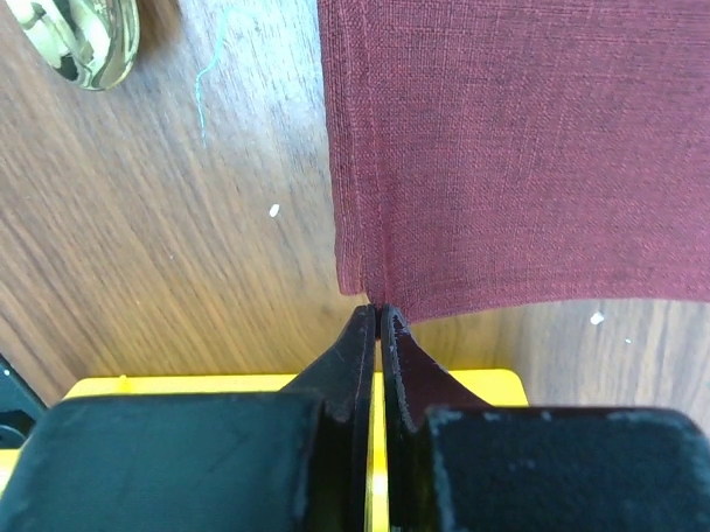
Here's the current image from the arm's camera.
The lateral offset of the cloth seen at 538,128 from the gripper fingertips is 5 cm right.
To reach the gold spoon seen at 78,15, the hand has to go left.
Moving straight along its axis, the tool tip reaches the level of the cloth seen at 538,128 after 5 cm.
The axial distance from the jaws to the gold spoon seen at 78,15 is 4 cm.
